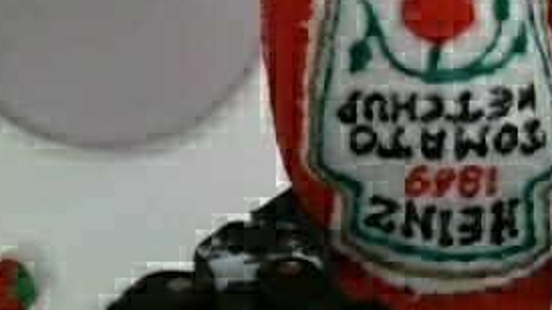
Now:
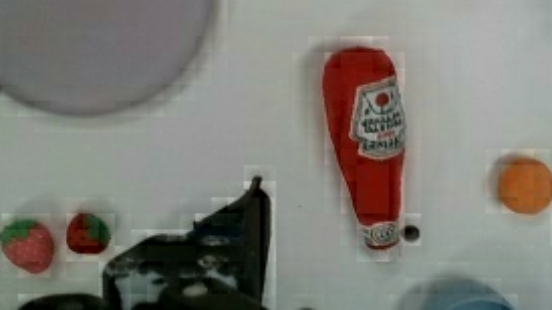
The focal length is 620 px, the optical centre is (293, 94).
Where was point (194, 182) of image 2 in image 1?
[118, 55]
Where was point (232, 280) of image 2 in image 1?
on the gripper
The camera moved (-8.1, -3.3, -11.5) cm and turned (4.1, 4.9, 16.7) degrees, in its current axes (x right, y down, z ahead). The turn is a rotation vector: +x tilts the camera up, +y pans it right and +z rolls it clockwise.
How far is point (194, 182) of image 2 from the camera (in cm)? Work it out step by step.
Same point in image 1: (118, 55)
Lens distortion: small
Without the rotation = (118, 55) rotated by (-4.1, -4.9, -16.7) degrees = (62, 160)
Disparity in x = 62 - 194 = -132 px
Pixels from centre = 62 - 293 = -231 px
Depth = (focal length * move right - pixels from centre * move ahead) / disparity = (620 * (-8.1) - (-231) * (-11.5)) / (-132) = (-5022 - 2656.5) / (-132) = -7678.5 / (-132) = 58.2 cm
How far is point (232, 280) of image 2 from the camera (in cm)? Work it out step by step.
Same point in image 1: it moves with the camera, so can't triangulate
Estimated depth: about 10.9 cm
